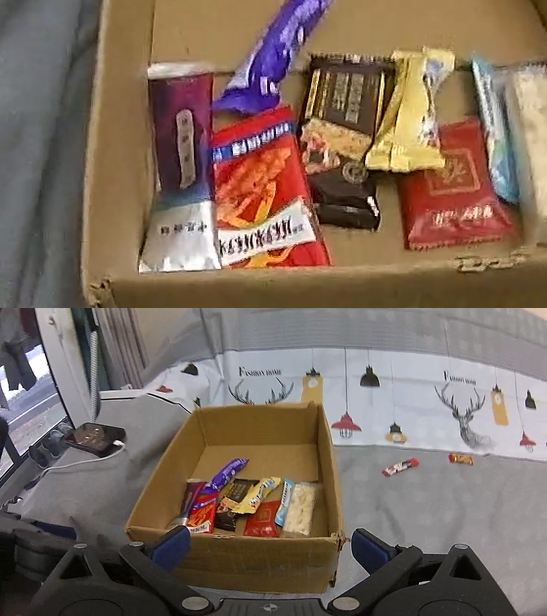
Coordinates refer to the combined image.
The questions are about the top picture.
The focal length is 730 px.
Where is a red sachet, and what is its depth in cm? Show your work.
Location: (455, 190)
Endpoints: (399, 190), (491, 178)
Size in pixels = √((491 − 399)² + (190 − 178)²) = 93 px
Actual size ≈ 4.9 cm
Depth = focal length × actual size / size in pixels = 730 × 4.9 / 93 = 38.5 cm
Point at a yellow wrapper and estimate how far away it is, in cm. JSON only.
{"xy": [413, 111], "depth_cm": 37.1}
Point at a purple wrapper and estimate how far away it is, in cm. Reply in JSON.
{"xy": [276, 45], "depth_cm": 41.3}
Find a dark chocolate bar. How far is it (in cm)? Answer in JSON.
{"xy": [344, 121], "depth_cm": 39.1}
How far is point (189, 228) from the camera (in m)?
0.357
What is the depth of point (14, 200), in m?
0.374
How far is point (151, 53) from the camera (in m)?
0.445
